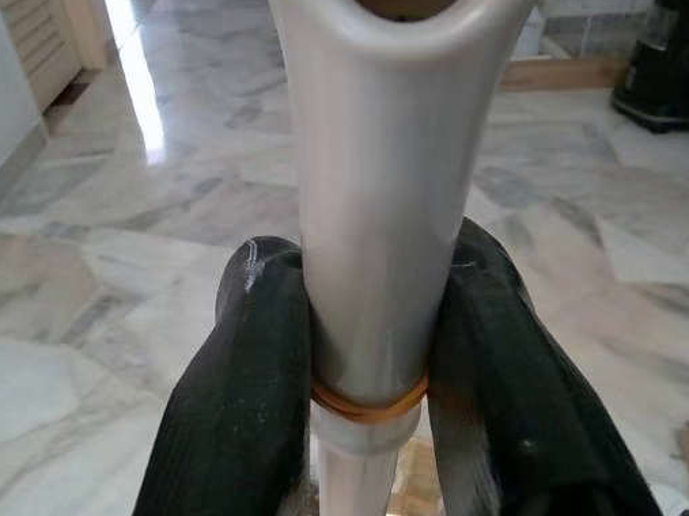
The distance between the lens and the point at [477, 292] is 8.7 cm.
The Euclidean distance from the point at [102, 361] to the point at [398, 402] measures 109.7 cm.
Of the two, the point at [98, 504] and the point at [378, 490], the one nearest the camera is the point at [378, 490].
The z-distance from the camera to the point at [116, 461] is 90.9 cm.
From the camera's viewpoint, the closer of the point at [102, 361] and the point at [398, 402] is the point at [398, 402].
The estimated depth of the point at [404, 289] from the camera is 7.4 cm.
